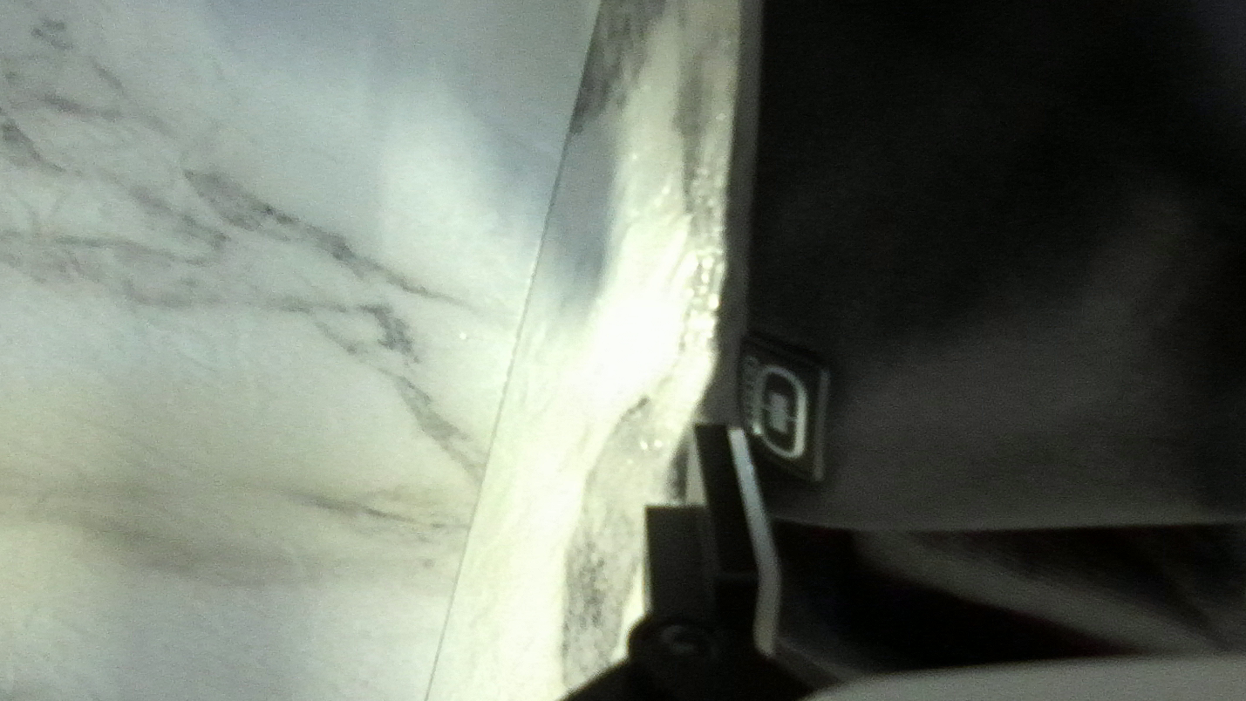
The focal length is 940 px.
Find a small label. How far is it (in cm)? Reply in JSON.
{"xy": [784, 377], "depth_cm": 16.3}
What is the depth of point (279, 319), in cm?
17.7
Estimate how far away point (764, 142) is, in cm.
15.1
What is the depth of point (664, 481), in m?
0.197
